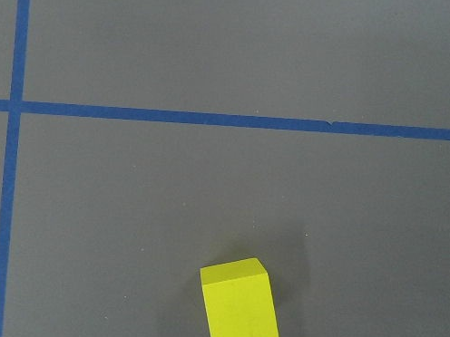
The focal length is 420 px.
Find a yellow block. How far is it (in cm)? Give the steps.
Pixel: (234, 286)
Opposite edges: (205, 310), (272, 298)
Size in the image = √((272 - 205)² + (310 - 298)²) = 68 px
Actual size ≈ 4.9 cm
Distance = focal length · actual size / size in the image = 420 · 4.9 / 68 = 30.3 cm
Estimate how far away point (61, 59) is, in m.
0.35
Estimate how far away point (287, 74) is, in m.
0.36
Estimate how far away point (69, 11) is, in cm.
35.6
